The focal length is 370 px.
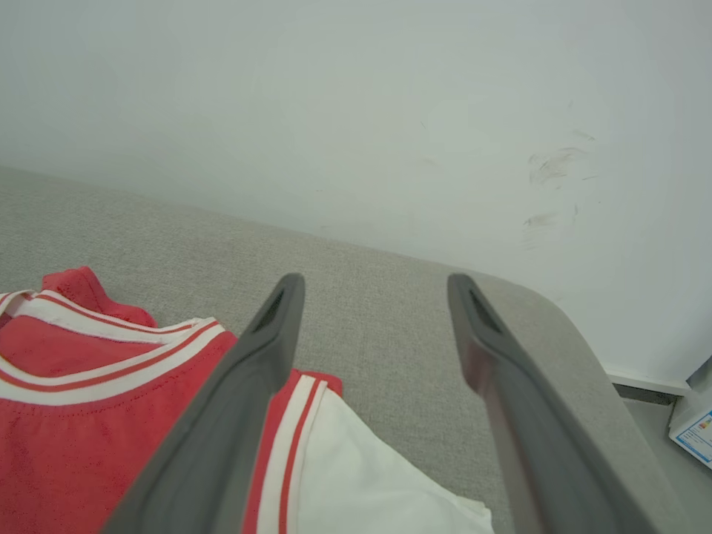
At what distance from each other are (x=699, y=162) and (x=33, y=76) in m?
1.025

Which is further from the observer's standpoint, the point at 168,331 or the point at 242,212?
the point at 242,212

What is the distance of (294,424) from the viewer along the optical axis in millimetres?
211

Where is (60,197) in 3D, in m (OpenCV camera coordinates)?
(-0.313, -0.074, 0.385)

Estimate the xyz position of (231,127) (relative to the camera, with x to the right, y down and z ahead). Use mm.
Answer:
(-189, -213, 555)

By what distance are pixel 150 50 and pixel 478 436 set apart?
623 millimetres

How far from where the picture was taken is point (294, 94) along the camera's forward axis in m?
0.521

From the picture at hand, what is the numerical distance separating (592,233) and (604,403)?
0.376 metres

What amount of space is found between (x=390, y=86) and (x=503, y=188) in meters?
0.237

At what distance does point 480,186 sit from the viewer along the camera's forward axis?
22.31 inches

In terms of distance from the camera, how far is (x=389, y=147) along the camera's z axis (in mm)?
549

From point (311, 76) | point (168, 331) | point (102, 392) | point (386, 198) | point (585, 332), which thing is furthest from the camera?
point (585, 332)

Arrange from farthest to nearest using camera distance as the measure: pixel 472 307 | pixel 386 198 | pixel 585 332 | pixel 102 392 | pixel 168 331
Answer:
pixel 585 332 → pixel 386 198 → pixel 168 331 → pixel 102 392 → pixel 472 307

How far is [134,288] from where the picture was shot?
29.1 cm

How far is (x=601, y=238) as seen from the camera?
1.954 ft

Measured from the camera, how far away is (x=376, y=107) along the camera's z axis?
0.519m

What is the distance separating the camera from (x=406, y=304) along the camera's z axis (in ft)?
1.171

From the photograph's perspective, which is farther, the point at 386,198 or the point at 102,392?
the point at 386,198

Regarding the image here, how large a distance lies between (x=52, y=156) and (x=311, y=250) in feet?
1.740

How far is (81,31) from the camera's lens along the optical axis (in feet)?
1.641

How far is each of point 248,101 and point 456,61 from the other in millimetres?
300

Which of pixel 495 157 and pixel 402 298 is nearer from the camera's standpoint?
pixel 402 298

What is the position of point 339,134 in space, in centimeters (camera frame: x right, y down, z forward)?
(-2.5, -20.0, 54.5)
